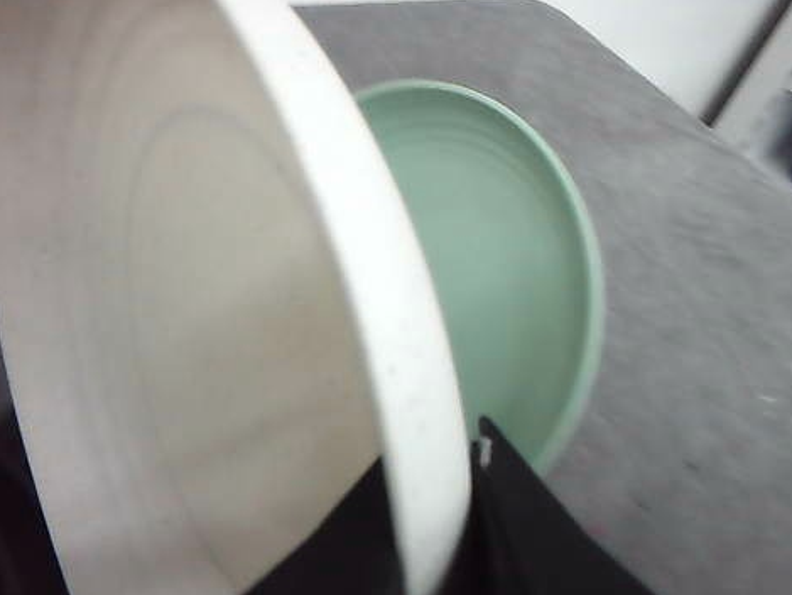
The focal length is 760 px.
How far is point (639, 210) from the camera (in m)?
0.669
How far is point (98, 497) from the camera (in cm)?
23.0
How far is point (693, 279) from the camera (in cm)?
61.8
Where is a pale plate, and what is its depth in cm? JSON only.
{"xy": [220, 327], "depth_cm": 18.0}
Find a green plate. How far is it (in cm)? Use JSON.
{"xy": [499, 212], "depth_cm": 34.6}
